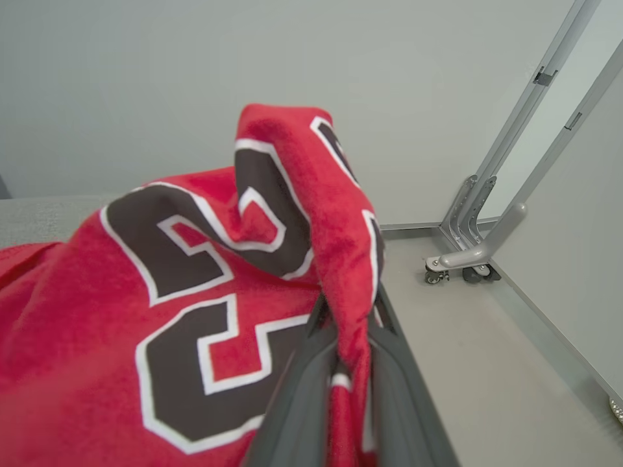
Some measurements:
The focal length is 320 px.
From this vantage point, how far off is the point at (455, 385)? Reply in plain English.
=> Roughly 0.539 meters from the viewpoint.
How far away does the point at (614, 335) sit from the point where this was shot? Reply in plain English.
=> It's roughly 0.465 meters from the lens.
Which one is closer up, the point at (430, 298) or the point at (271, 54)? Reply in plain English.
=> The point at (271, 54).
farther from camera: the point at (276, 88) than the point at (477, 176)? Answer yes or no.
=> No
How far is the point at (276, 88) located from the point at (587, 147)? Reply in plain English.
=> About 0.508 meters apart.
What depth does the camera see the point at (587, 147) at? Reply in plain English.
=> Approximately 0.466 meters.
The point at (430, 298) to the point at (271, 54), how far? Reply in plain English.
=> About 0.560 meters.
